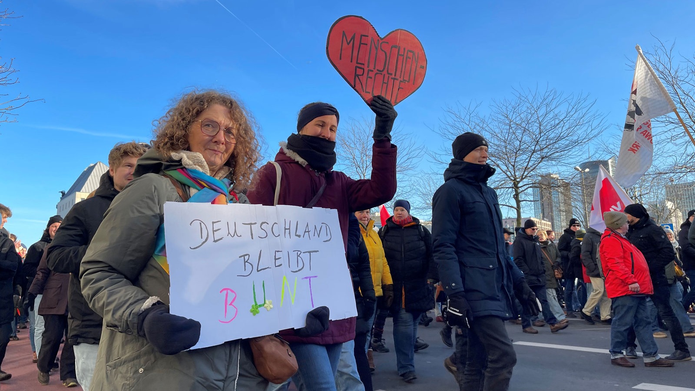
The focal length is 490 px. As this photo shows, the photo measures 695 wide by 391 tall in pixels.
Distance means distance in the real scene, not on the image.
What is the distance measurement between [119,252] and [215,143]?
1.83 feet

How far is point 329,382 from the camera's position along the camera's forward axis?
2.41 meters

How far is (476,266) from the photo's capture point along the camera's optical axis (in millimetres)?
3564

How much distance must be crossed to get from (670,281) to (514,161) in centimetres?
1046

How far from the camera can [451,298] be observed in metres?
3.49

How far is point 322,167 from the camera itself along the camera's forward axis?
2730mm

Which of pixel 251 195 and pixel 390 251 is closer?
pixel 251 195

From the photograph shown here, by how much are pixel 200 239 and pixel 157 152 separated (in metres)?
0.38

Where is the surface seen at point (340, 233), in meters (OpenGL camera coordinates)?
(-0.03, -0.18, -2.28)

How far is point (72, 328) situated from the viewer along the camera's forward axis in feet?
10.5

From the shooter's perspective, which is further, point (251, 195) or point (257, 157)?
point (251, 195)

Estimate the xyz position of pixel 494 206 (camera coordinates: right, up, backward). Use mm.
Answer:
(1184, -85, -3898)

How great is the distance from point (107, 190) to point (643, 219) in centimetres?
685

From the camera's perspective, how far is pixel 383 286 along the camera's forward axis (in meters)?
5.90

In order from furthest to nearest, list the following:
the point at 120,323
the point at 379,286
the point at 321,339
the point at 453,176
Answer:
the point at 379,286
the point at 453,176
the point at 321,339
the point at 120,323

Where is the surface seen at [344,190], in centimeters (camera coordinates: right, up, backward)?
(-2, 3, -285)

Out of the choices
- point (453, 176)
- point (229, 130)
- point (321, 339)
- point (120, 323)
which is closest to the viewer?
point (120, 323)

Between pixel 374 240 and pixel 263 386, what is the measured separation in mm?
4427

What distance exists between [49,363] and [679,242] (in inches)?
423

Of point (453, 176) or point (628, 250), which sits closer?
point (453, 176)

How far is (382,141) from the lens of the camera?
103 inches

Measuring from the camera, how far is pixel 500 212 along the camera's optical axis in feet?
12.9

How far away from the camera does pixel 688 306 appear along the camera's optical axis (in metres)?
9.22
